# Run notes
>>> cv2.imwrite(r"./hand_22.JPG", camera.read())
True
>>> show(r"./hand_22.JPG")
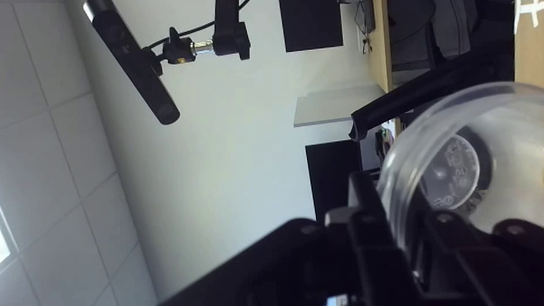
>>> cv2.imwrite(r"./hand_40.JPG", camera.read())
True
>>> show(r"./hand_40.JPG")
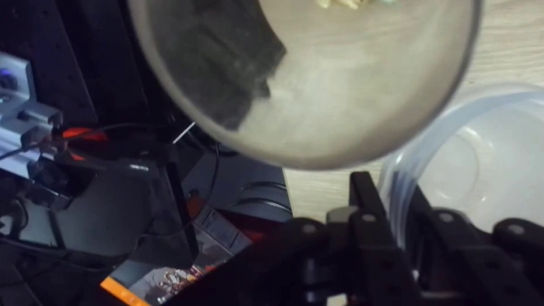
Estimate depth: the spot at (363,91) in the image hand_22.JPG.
2.81 m

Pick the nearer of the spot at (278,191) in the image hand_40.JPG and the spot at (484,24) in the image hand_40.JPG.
the spot at (484,24) in the image hand_40.JPG

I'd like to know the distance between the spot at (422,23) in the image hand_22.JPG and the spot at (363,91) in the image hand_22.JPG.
0.59 m

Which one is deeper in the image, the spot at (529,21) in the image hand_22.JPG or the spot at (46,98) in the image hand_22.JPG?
the spot at (46,98) in the image hand_22.JPG

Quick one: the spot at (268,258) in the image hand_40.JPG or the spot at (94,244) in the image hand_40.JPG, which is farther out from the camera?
the spot at (94,244) in the image hand_40.JPG

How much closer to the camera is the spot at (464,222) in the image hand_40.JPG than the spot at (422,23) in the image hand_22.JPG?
2.59 m

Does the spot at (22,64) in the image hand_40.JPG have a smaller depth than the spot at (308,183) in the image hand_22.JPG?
yes

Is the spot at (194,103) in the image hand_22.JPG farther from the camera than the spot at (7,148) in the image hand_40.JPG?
yes

